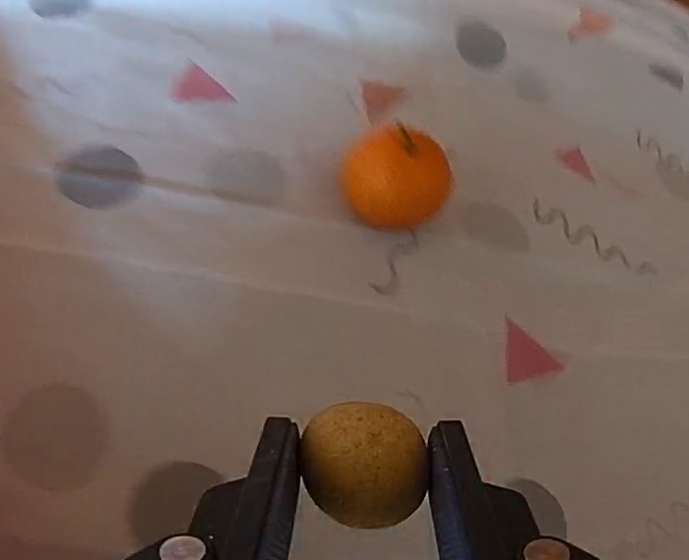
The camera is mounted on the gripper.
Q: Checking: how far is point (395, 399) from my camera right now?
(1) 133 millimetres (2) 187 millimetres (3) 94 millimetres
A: (2)
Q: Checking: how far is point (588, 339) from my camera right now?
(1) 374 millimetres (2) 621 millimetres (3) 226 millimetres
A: (3)
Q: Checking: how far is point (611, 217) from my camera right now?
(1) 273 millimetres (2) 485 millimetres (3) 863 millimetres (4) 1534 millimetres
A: (1)
